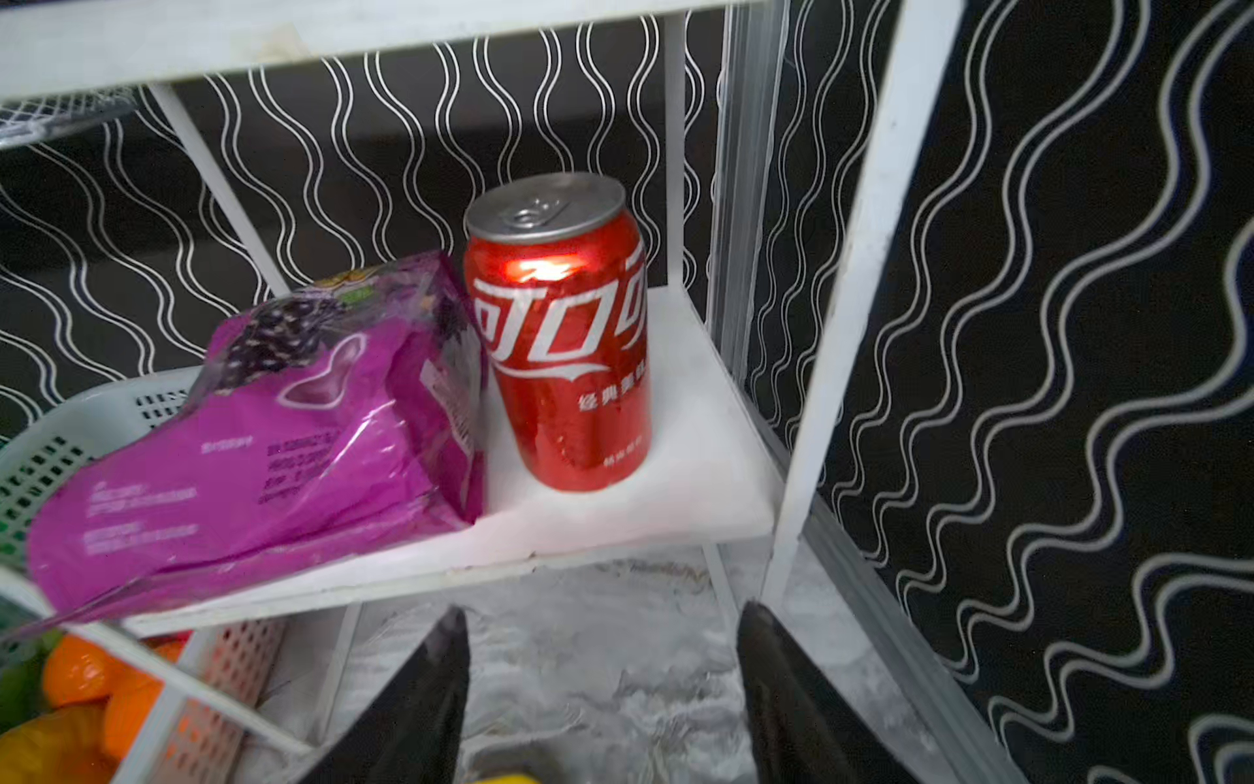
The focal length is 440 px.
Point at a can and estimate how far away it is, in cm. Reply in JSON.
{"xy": [555, 251], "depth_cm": 13.6}
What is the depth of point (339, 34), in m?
0.078
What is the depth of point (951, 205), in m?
0.234
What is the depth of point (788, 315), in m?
0.423
